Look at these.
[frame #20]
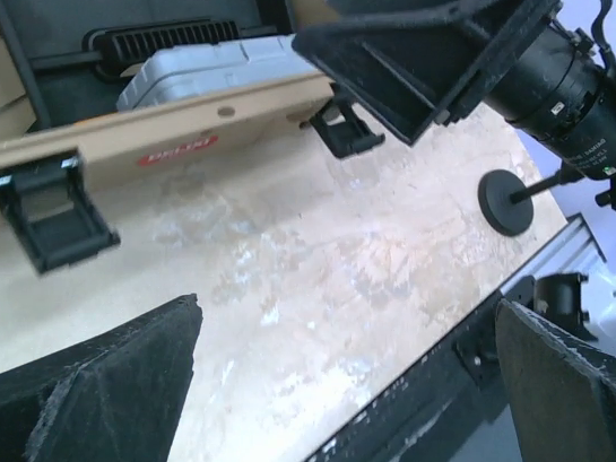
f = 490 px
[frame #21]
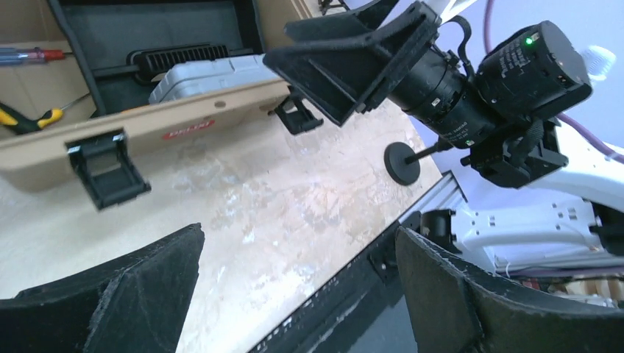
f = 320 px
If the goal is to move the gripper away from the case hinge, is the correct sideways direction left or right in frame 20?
Right
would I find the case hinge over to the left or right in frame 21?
Left
